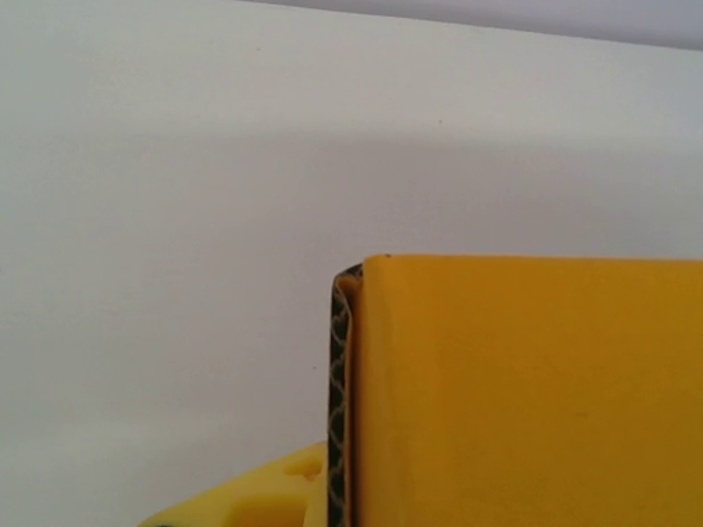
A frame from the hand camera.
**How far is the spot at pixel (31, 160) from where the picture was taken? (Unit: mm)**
287 millimetres

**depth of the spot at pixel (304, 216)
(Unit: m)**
0.30 metres

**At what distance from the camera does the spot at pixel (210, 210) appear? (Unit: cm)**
29 centimetres

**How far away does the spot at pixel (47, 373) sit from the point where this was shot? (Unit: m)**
0.24 metres

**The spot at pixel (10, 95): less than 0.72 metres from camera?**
Yep

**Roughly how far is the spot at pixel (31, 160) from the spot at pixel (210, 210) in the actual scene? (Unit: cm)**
10 centimetres

